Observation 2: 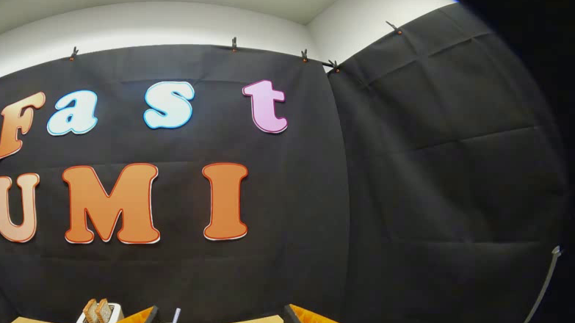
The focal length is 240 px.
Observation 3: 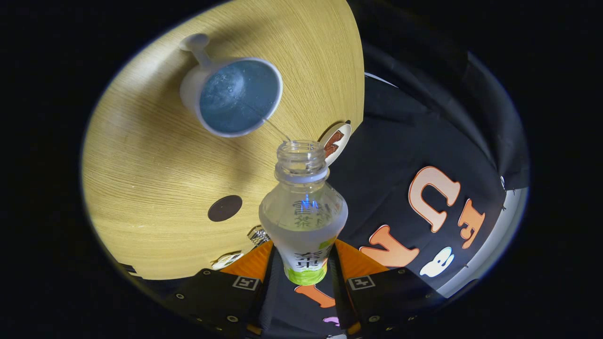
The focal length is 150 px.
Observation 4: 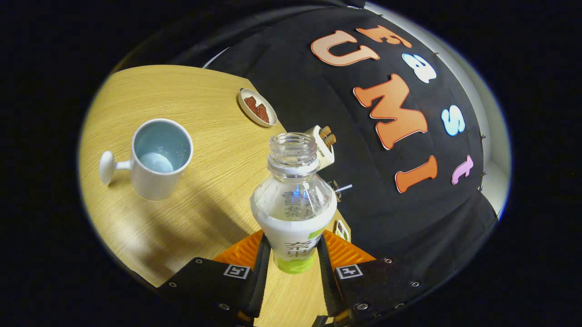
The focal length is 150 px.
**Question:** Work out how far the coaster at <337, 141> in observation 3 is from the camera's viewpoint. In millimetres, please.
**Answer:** 507 millimetres.

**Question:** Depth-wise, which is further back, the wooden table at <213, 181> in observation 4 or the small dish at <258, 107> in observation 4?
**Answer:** The small dish.

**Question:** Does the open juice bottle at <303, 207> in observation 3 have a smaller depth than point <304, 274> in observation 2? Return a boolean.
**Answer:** True

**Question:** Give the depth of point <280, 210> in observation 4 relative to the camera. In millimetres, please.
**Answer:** 87 millimetres.

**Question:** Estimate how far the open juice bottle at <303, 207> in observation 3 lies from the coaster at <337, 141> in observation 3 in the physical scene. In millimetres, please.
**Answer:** 458 millimetres.

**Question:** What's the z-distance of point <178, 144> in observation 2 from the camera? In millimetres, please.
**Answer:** 789 millimetres.

